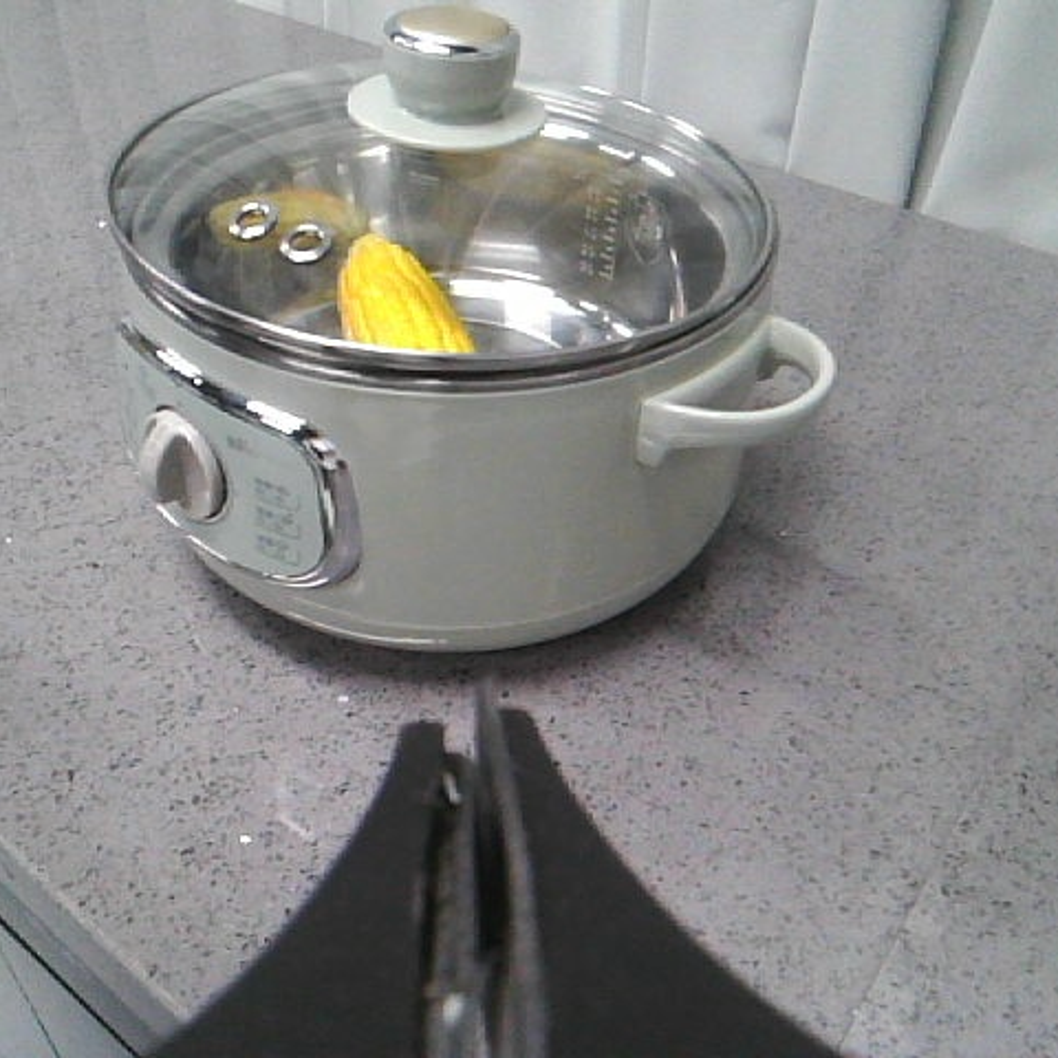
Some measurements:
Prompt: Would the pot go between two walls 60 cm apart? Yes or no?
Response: Yes.

